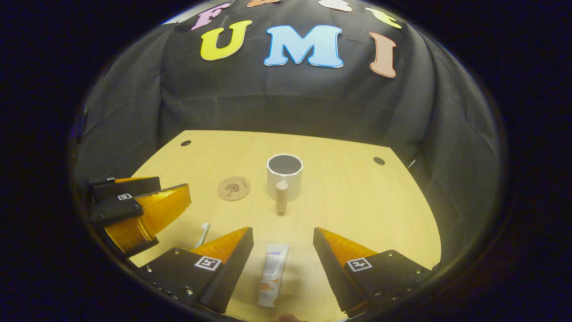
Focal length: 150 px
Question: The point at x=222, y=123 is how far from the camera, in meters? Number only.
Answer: 0.707

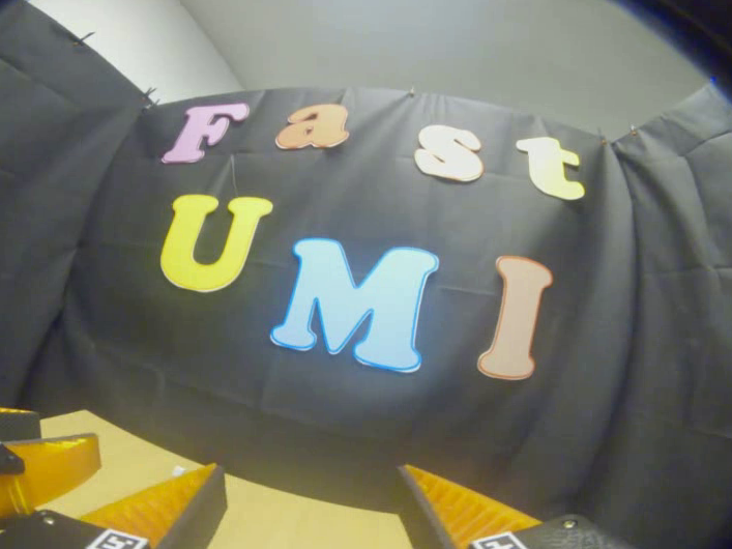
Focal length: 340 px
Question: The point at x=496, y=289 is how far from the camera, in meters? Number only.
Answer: 0.714

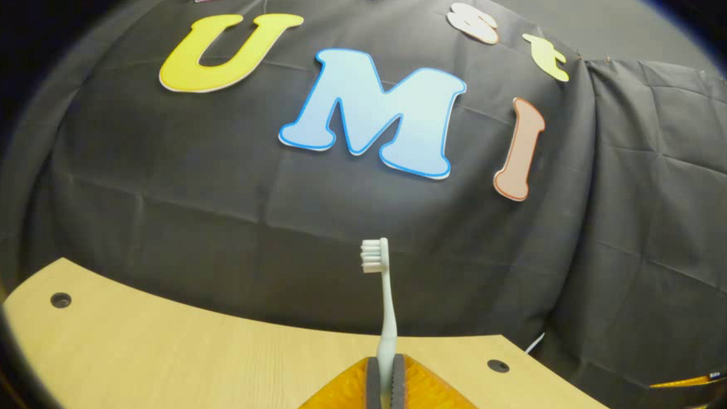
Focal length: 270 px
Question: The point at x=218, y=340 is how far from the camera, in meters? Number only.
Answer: 0.348

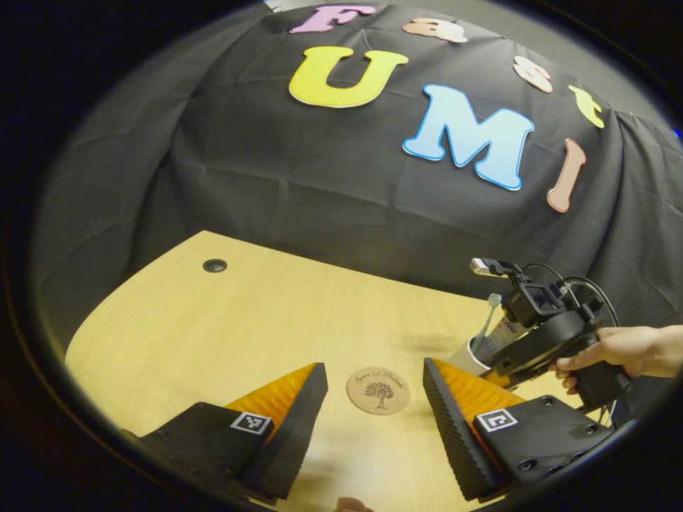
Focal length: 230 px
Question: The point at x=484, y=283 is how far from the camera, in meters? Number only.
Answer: 0.725

